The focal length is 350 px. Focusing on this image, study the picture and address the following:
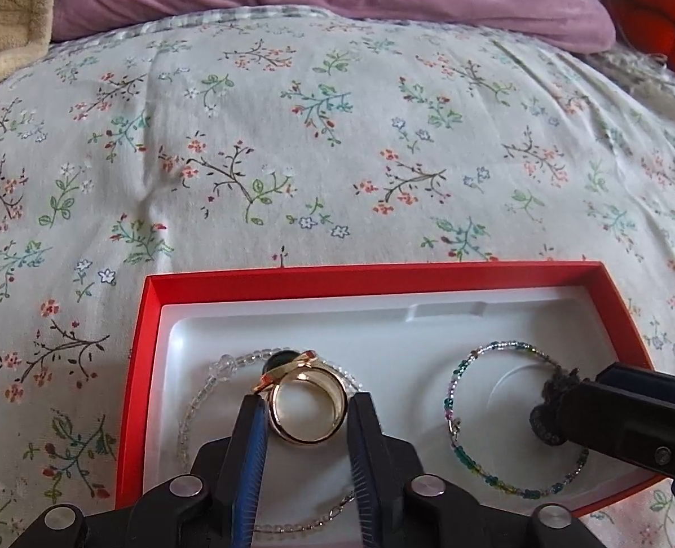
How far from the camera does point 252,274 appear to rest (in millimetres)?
133

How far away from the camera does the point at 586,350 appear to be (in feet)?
0.473

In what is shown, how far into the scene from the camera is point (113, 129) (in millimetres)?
231

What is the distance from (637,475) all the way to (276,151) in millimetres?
243

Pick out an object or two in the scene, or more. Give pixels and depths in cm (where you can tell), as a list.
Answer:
- clear bead bracelet (202,410)
- floral bed (253,140): 24.3 cm
- gold ring (307,405)
- red box (366,275): 14.0 cm

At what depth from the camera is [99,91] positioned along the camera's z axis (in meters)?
0.253

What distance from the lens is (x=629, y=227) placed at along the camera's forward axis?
0.799ft

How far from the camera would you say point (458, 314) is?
0.151 meters

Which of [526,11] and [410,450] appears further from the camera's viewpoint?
[526,11]

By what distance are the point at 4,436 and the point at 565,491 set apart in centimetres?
22.2

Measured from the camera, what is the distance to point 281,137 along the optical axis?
0.246m

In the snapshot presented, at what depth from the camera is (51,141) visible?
8.93 inches

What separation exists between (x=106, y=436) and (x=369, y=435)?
114mm

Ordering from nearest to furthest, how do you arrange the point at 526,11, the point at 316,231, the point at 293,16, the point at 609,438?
the point at 609,438, the point at 316,231, the point at 293,16, the point at 526,11

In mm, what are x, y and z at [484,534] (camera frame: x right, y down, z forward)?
(28, 47, 62)

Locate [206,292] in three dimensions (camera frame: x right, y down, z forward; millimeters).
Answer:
(-44, 6, 135)

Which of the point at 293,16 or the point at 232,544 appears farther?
the point at 293,16

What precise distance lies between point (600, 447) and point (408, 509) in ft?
0.216
